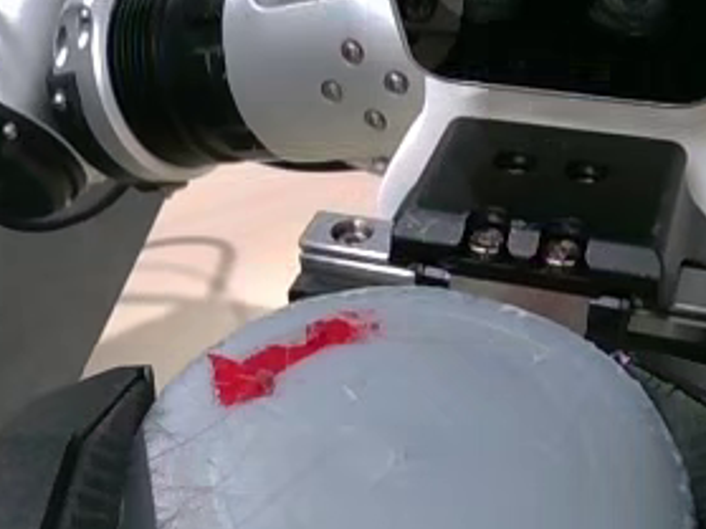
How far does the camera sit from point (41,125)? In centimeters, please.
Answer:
Approx. 27.6 centimeters
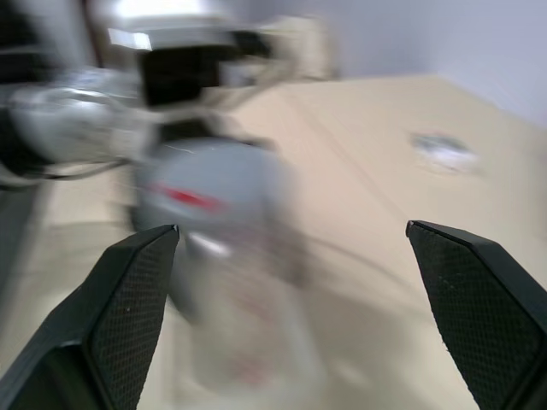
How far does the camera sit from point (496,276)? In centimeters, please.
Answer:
Approx. 6.5 centimeters
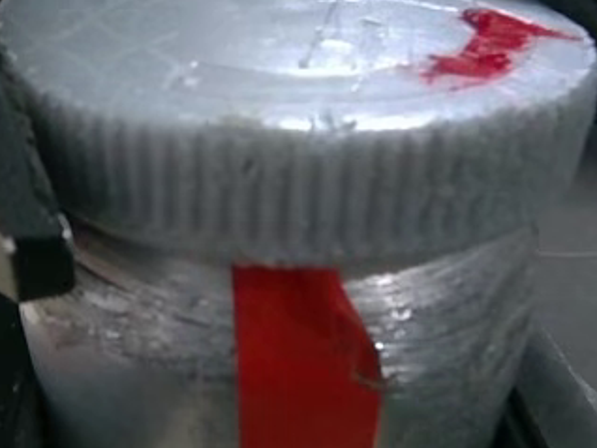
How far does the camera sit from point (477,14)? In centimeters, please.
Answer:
Approx. 6.6 centimeters
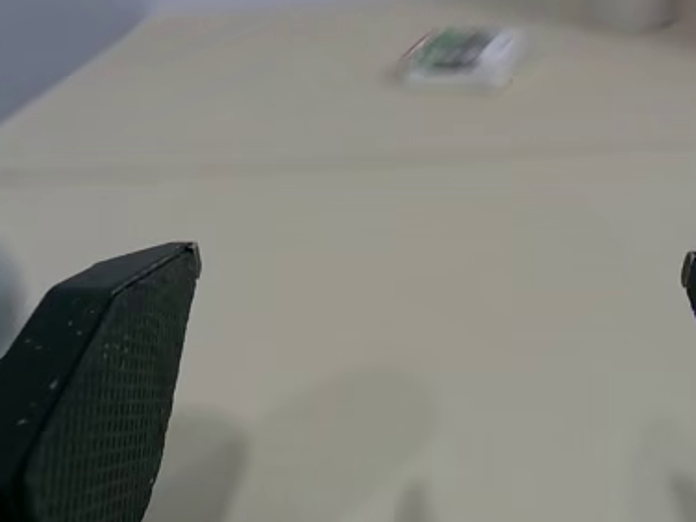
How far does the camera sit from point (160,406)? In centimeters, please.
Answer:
Approx. 8.9 centimeters
